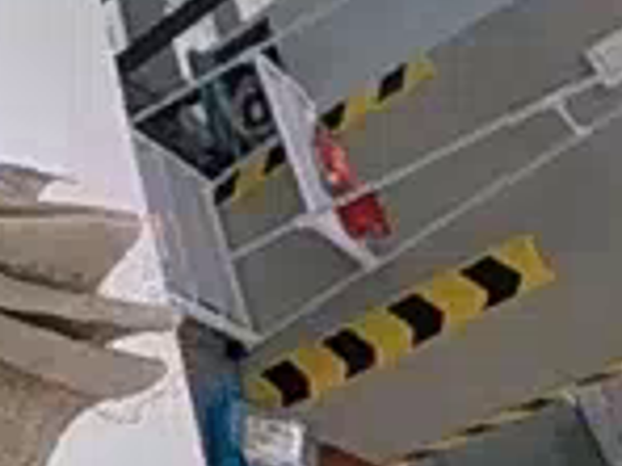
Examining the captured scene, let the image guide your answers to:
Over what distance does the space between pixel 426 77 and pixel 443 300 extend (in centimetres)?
62.8

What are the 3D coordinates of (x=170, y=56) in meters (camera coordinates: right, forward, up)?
(-0.471, 2.994, 0.588)

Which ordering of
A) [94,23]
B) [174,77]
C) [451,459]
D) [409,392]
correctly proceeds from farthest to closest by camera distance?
[451,459] → [174,77] → [409,392] → [94,23]

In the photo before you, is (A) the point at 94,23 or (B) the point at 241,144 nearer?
(A) the point at 94,23

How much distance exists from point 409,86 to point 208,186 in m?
0.623

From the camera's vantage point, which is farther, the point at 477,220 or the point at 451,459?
the point at 451,459

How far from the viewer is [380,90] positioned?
2.565 m

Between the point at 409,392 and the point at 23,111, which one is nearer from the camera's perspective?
the point at 23,111

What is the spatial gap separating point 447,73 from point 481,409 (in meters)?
0.966

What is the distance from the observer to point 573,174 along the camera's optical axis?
7.113 feet

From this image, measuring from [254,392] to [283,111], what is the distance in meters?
0.734

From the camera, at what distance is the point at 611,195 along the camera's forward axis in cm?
211.5

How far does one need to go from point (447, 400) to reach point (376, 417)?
0.656 feet

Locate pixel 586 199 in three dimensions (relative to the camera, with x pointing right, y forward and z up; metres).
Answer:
(0.585, 2.137, 0.076)

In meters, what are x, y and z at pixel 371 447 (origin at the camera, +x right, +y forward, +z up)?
(0.164, 2.772, -0.626)

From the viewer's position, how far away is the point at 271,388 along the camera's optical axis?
2406 millimetres

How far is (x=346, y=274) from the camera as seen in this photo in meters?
2.348

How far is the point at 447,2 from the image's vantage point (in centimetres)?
252.3

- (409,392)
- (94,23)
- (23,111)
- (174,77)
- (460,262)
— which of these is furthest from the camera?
(174,77)

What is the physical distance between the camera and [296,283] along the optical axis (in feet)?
7.896

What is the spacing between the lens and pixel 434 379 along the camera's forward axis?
2.517 m

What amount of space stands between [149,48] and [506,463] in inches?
107.35

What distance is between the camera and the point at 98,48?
659 millimetres
